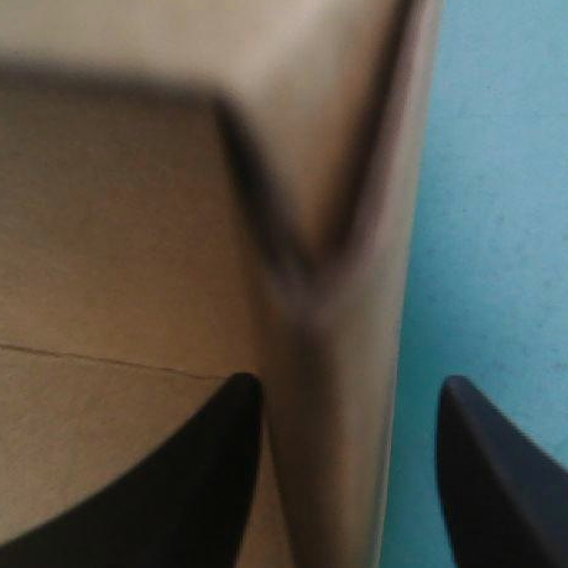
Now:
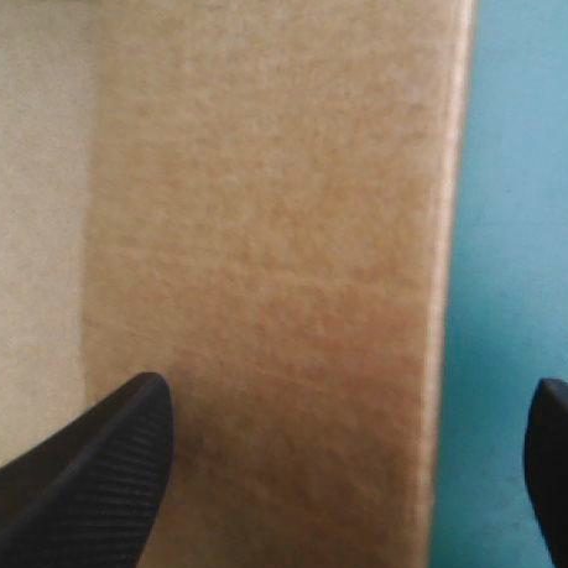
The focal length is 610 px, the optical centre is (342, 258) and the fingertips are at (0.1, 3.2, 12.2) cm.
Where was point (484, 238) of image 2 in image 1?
[467, 127]
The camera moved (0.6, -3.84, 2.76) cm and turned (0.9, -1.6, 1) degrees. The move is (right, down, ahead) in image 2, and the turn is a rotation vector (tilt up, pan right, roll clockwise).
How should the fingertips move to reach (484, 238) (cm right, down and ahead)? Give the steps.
Same point in image 1: (467, 127)
Lens distortion: small
With the camera's turn undone = (467, 127) rotated by (-0.9, 1.6, -1) degrees = (482, 134)
Parallax in y = 134 - 238 = -104 px
Pixels from centre = 134 - 258 = -124 px
Depth = (focal length * move down - pixels from centre * move ahead) / parallax = (610 * (-3.84) - (-124) * 2.76) / (-104) = (-2342.4 - (-342.24)) / (-104) = -2000.16 / (-104) = 19.2 cm
Right of the camera = (x - centre x) * depth / focal length = (484 - 342) * 19.2 / 610 = 4.5 cm
Down from the camera = (y - centre y) * depth / focal length = (238 - 258) * 19.2 / 610 = -0.6 cm
From the fingertips = (right, down, depth) - fingertips = (4.5, -0.6, 19.2) - (0.1, 3.2, 12.2) = (4.4, -3.8, 7.0) cm
Between the fingers? no
